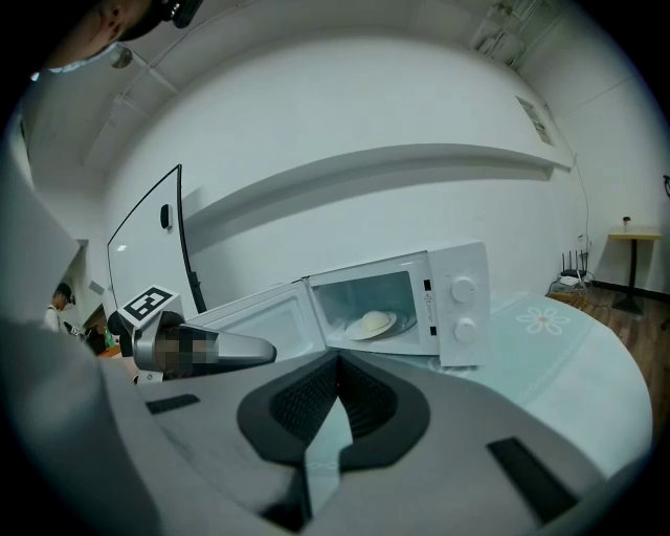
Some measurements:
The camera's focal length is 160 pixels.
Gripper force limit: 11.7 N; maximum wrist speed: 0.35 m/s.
1. So which is further, pixel column 200, row 317 or the dish at pixel column 356, row 331? Tell me briefly.
The dish at pixel column 356, row 331 is further away.
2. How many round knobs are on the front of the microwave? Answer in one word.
Two
3. Give me the depth of pixel column 430, row 150. Tell me briefly.
I'd estimate 66.5cm.
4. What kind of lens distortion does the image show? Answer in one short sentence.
The image has strong fisheye distortion with dark, curved corners.
5. Depth to pixel column 421, row 219, please. Tell me briefly.
I'd say 79.1cm.
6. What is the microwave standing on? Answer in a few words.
A table with a pale, flower-patterned cover
7. Let me check the distance from pixel column 421, row 219 to pixel column 479, row 252. Tell me briefly.
Roughly 68.4cm.
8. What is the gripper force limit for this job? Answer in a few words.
11.7 N
